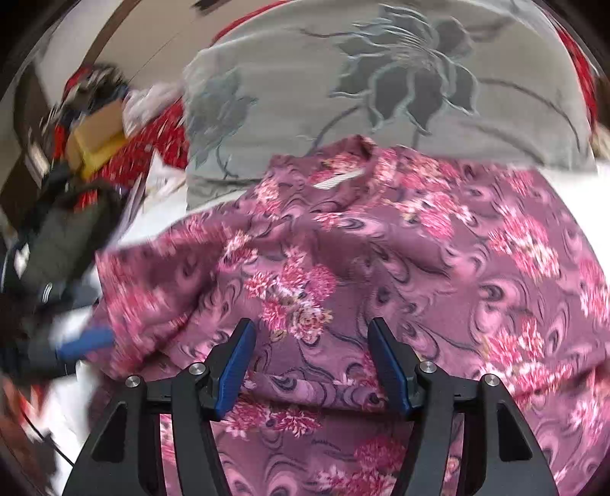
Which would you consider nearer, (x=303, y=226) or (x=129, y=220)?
(x=303, y=226)

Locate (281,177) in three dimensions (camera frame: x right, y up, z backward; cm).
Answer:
(-2.5, 7.5, -20.9)

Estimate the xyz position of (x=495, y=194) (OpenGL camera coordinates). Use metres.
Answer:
(0.138, 0.047, -0.127)

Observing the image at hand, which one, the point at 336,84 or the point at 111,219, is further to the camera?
the point at 111,219

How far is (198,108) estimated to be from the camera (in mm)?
262

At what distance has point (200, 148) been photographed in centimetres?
28.2

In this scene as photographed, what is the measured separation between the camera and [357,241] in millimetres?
133

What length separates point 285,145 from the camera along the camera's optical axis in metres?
0.231

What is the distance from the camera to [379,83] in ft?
0.573

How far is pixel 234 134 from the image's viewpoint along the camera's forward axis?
249 millimetres

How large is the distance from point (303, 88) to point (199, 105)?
16.9cm

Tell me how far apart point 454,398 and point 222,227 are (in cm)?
19.5

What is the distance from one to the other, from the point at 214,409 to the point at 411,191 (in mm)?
179

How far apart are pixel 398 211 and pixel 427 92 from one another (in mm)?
142

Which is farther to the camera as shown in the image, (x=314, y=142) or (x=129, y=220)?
(x=129, y=220)

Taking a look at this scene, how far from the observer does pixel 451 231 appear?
4.80 inches

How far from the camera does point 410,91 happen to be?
168 mm
